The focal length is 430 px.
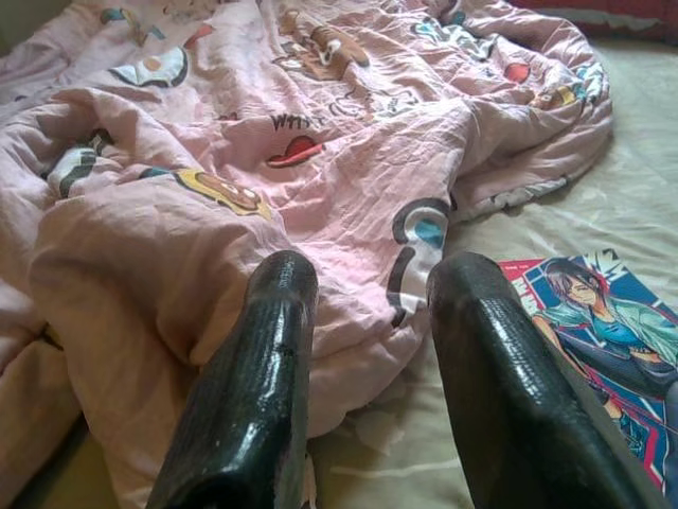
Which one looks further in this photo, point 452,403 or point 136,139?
point 136,139

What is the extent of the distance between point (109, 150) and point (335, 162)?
0.193 metres

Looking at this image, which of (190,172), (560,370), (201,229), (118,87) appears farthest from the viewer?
(118,87)

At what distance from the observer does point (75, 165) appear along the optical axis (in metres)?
0.309

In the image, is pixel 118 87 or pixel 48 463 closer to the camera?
pixel 48 463

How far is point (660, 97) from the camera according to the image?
68.8cm

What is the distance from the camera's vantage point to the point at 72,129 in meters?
0.363

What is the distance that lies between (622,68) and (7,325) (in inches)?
38.30

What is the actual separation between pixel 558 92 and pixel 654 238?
24.6 centimetres

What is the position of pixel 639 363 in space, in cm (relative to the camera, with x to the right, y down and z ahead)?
(21.4, 7.6, 30.0)

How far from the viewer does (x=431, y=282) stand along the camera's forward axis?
103 mm

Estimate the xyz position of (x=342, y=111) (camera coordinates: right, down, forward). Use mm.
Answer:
(4, -204, 601)

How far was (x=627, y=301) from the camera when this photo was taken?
1.140 ft

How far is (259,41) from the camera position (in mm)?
800

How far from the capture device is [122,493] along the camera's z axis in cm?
21.4

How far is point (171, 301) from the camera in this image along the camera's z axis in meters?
0.238

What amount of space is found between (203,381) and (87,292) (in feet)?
0.674
